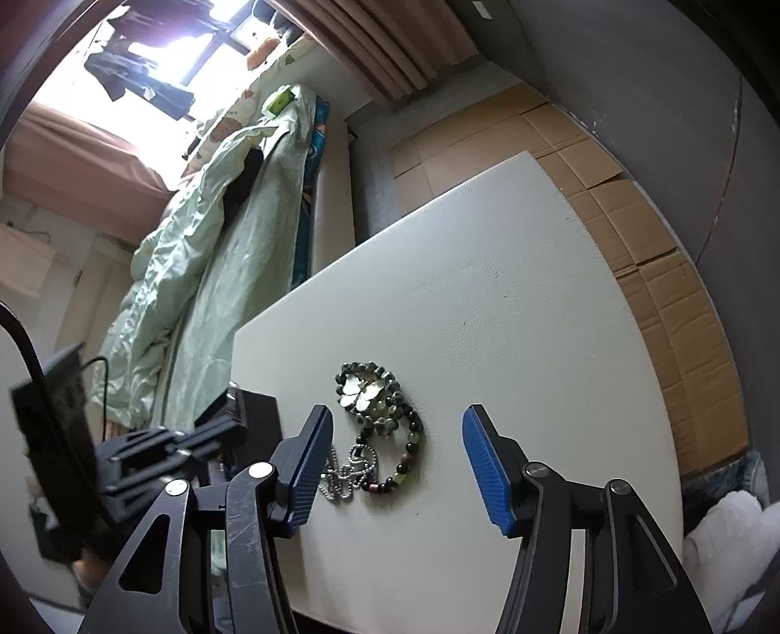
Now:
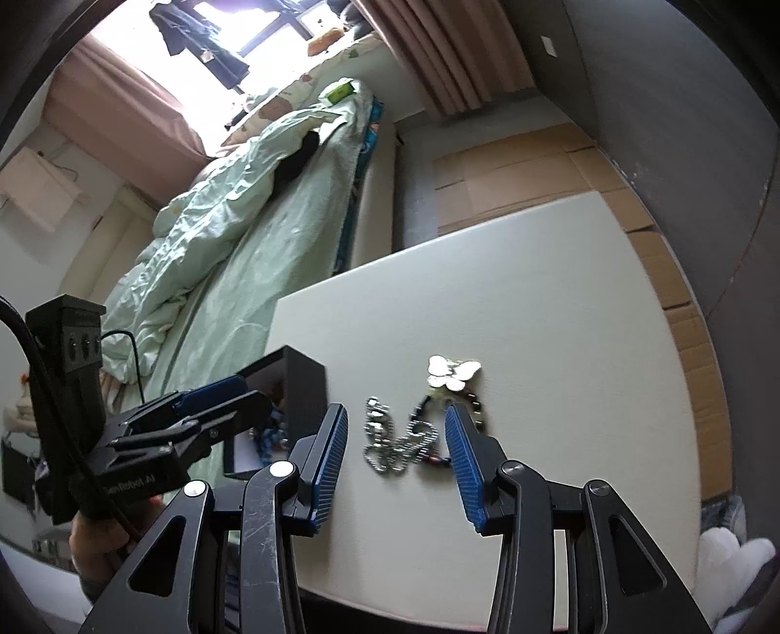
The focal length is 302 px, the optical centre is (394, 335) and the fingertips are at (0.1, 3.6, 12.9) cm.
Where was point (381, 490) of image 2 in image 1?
[335, 517]
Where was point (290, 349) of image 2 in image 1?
[234, 390]
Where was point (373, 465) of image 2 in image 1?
[324, 493]
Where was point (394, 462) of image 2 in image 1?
[340, 489]
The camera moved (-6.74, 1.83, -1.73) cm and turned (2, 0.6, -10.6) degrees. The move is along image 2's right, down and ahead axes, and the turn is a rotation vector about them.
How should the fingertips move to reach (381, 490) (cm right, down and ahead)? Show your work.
Same point in image 1: (335, 517)
Lens distortion: too large to triangulate
Estimated depth: about 22.4 cm
Right of the camera: about -1.0 cm
Down from the camera: about 12.6 cm
Offset = (right, down, depth) - fingertips = (-1.0, 12.6, 22.4) - (0.1, 3.6, 12.9) = (-1.1, 9.0, 9.5) cm
If I closed now, would that point be between the fingertips? no
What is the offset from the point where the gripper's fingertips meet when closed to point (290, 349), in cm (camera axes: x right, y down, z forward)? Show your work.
Same point in image 1: (234, 390)
Lens distortion: too large to triangulate
Estimated depth: about 27.3 cm
Right of the camera: about -9.9 cm
Down from the camera: about 1.3 cm
Offset = (right, down, depth) - fingertips = (-9.9, 1.3, 27.3) - (0.1, 3.6, 12.9) = (-10.0, -2.3, 14.4) cm
If I closed now, would that point be between the fingertips? no
